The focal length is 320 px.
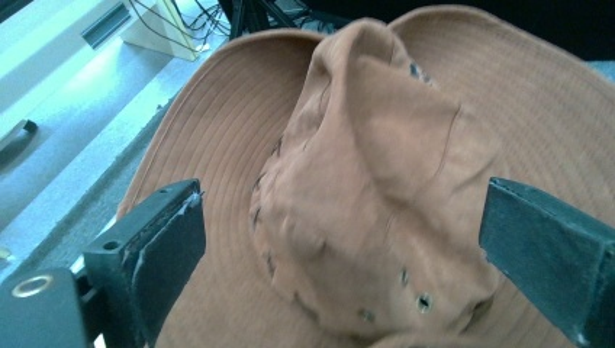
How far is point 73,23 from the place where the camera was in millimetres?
1089

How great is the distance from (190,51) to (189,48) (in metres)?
0.015

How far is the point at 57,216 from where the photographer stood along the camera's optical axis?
4.070 ft

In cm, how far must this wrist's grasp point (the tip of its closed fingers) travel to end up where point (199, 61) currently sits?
163.8

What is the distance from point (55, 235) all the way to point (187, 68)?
91.2 centimetres

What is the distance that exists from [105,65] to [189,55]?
515 millimetres

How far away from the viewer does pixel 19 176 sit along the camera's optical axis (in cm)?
138.1

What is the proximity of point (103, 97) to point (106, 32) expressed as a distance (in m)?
0.436

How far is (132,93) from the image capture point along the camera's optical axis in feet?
4.989

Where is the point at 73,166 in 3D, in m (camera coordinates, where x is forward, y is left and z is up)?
(1.357, 1.019, 0.036)

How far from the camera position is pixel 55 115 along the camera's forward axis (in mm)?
1541

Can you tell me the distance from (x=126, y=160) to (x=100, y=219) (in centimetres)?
26.5

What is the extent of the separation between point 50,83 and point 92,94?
0.511 m

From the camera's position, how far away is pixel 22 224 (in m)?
1.249

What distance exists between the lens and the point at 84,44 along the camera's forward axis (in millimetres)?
1152

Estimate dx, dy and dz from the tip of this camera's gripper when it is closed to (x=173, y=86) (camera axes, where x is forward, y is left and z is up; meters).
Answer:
(1.386, 0.652, 0.429)

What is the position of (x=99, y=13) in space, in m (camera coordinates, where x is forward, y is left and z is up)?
(1.158, 0.773, 0.596)

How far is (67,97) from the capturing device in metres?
1.588

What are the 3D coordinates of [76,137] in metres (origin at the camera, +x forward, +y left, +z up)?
(1.442, 1.070, 0.172)

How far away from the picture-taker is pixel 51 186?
1.320 metres
